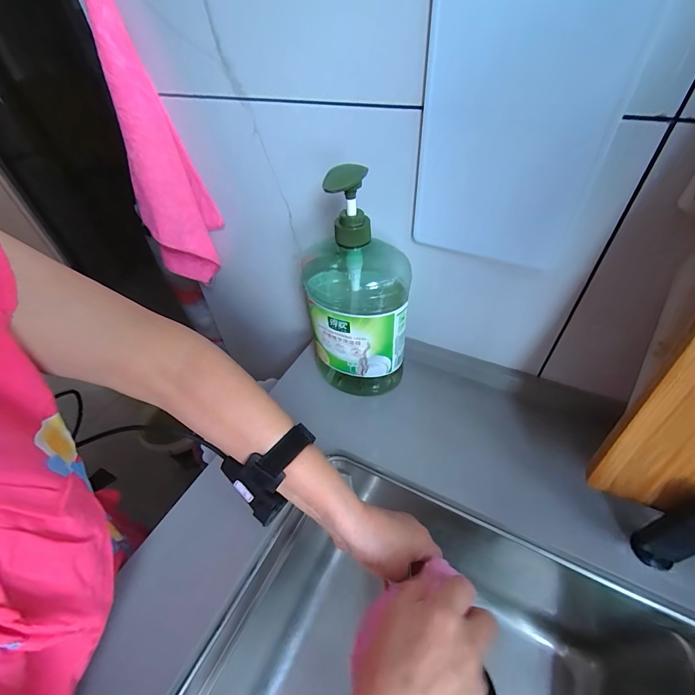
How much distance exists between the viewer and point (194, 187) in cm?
49.5

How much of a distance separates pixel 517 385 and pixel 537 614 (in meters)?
0.292

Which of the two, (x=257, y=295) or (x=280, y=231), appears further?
(x=257, y=295)

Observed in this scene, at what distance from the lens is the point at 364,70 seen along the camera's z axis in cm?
30.7

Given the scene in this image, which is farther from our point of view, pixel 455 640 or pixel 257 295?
pixel 257 295

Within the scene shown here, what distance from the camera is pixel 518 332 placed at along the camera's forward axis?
1.373 ft

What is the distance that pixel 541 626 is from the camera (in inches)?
17.11

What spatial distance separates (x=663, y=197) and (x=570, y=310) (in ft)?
0.424

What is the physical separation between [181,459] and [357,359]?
3.642ft

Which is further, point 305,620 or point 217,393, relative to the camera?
point 305,620

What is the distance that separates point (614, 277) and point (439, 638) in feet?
1.105

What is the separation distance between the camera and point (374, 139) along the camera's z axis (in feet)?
1.160

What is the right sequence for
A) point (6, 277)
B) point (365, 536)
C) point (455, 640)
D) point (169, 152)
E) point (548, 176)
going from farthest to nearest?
1. point (169, 152)
2. point (548, 176)
3. point (365, 536)
4. point (455, 640)
5. point (6, 277)

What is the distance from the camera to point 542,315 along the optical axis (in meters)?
0.389

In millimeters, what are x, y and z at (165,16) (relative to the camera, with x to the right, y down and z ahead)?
(-199, -361, 374)

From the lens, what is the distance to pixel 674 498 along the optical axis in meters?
0.289

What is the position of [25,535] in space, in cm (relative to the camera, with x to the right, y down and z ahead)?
(-17.2, 10.0, 18.3)

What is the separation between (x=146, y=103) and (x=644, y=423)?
2.032 feet

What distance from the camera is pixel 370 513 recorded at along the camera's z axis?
0.302m

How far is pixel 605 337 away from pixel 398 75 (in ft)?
1.072

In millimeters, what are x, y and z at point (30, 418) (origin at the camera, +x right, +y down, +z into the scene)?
(-212, 48, 230)

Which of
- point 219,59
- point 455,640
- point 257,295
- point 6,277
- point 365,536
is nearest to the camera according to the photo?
point 6,277

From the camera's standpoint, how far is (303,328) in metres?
0.606
